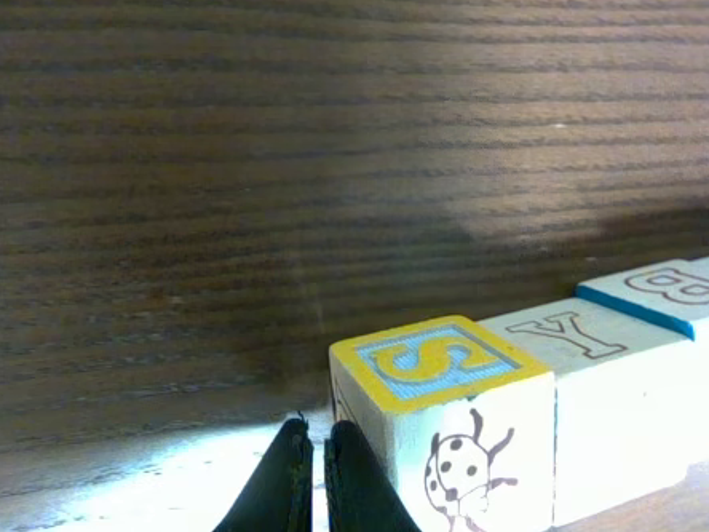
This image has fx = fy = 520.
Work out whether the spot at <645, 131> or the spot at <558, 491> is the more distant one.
spot at <645, 131>
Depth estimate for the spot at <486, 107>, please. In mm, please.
105
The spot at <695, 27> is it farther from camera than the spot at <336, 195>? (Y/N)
Y
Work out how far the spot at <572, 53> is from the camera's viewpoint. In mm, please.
109
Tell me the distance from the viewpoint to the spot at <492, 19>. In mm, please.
101
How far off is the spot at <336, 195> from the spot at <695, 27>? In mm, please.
91
